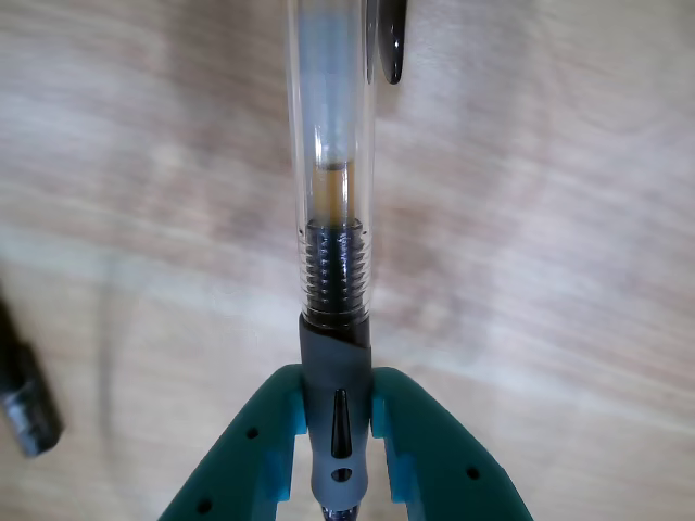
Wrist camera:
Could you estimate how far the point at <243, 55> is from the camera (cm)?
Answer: approximately 14.1 centimeters
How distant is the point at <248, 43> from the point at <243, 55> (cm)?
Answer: approximately 0.4 centimeters
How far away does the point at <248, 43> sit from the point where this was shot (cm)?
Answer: approximately 14.0 centimeters
